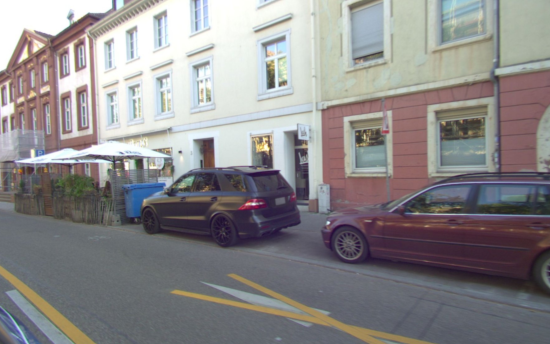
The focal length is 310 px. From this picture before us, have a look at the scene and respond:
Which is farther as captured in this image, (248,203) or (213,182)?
(213,182)

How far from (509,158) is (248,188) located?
609 cm

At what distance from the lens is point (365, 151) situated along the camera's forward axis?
32.7 ft

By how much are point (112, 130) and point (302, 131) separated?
13129 millimetres

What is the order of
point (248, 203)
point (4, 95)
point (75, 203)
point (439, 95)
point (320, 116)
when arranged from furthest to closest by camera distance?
point (4, 95) > point (75, 203) > point (320, 116) > point (439, 95) > point (248, 203)

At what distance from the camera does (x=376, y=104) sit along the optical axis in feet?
30.7

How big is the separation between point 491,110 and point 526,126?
811mm

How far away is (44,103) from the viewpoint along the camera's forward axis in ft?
75.6

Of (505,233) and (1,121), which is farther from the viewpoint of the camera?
(1,121)

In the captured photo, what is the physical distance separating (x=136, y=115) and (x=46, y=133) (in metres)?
11.6

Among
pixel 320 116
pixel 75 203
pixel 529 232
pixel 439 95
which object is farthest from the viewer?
pixel 75 203

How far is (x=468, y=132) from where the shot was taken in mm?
11839

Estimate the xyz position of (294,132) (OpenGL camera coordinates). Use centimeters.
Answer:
(73, 145, -1170)

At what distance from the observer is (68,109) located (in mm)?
22168

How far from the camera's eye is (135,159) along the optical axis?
14651 millimetres

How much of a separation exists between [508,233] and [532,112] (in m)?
4.65

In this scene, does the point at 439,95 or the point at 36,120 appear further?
the point at 36,120

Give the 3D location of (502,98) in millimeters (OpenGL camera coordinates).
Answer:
(5272, 1661, -7376)

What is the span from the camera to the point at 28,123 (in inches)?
979

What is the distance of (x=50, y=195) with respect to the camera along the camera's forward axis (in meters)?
12.7

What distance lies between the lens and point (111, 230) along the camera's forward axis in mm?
9298

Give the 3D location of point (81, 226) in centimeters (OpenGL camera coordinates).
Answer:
(-662, -180, -1035)

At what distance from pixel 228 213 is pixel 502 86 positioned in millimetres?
6892
